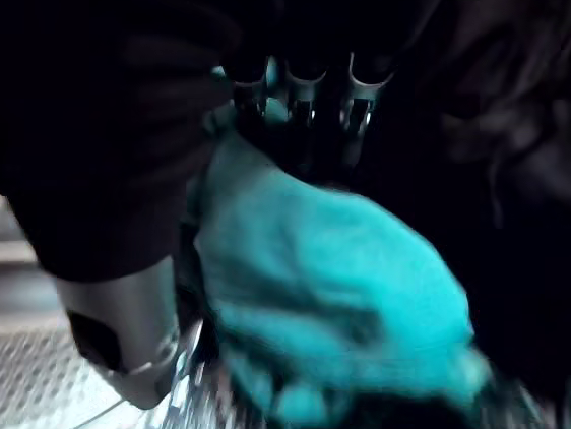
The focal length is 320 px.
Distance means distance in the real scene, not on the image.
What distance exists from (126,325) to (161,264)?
0.02m

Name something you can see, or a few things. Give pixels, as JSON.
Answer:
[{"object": "teal cloth", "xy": [336, 285]}]

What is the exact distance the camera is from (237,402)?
0.12 m

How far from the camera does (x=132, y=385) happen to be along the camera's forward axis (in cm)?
7.7

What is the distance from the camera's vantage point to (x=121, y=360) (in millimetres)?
71

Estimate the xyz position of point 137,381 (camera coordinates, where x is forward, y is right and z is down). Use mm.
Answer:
(77, -37, 42)

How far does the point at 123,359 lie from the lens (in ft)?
0.23

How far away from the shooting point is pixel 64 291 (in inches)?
2.47

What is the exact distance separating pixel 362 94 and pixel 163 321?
95mm

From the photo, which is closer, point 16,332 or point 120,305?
point 120,305

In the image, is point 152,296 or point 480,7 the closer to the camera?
point 152,296

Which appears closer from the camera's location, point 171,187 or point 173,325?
point 171,187

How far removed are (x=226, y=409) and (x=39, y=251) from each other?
0.321ft

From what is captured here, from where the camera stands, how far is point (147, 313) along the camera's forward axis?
0.215ft

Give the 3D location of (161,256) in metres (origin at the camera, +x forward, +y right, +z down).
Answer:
(0.060, -0.024, 0.008)

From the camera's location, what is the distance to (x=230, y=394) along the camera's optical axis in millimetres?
119

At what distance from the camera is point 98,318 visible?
6.4 cm

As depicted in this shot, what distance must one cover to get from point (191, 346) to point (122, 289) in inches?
2.57
